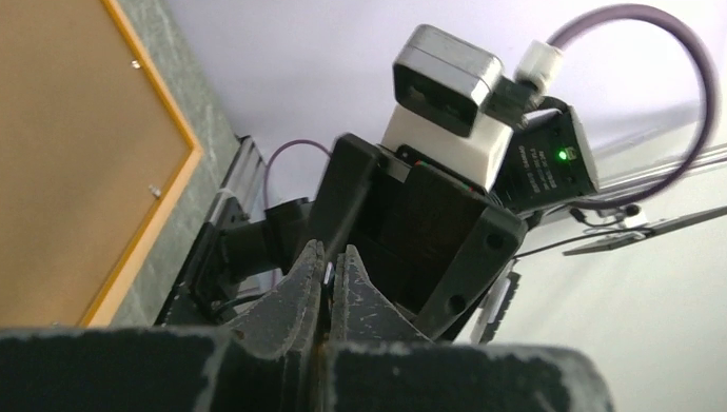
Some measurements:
Prompt: From where this photo was taken, how far away is the spot at pixel (594,243)?
Response: 797 mm

Prompt: Which one is farther, camera-wise: the spot at pixel (208,192) or the spot at pixel (584,117)?
Response: The spot at pixel (584,117)

Prompt: the spot at pixel (177,154) or the spot at pixel (449,347) nearer to camera
Response: The spot at pixel (449,347)

Prompt: Where along the depth axis is the spot at pixel (22,298), counting from the camera?
Response: 284 mm

Prompt: Depth reading at the spot at pixel (60,257)?
Response: 322 mm

Prompt: how far is the spot at pixel (584,117) from the spot at pixel (177,154) in real life
Response: 674 mm

